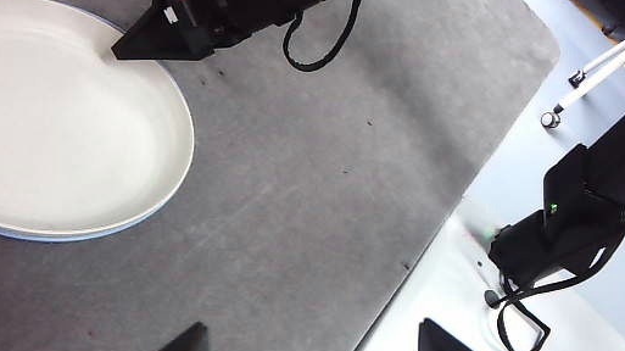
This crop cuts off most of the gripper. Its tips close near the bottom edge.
**Looking at the image, how far left or right of the fingertips is the white plate at pixel x=39, y=120? A rough figure will do. Don't use digits.**
Left twenty centimetres

**How far must I push the gripper forward so the fingertips line up with the white plate at pixel x=39, y=120? A rough figure will do. Don't use digits.**
Twenty-nine centimetres

